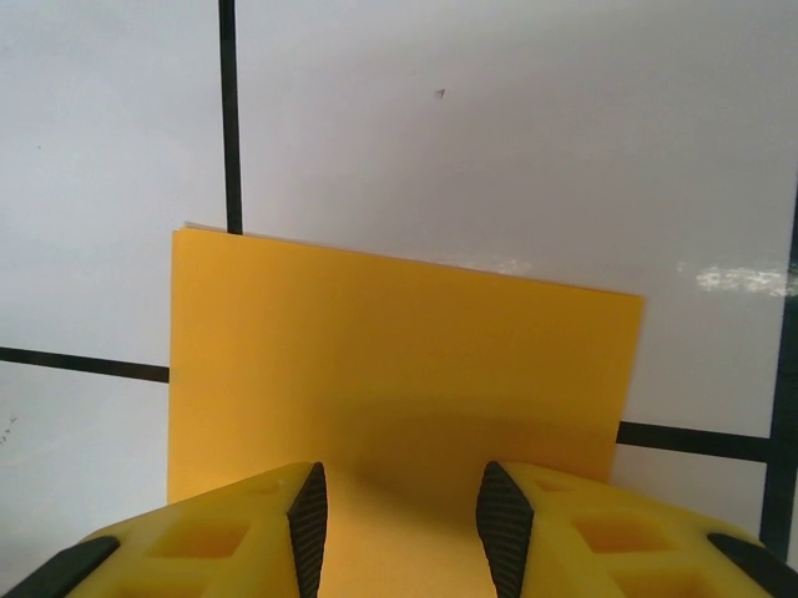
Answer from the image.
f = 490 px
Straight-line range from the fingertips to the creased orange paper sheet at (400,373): 2 centimetres.
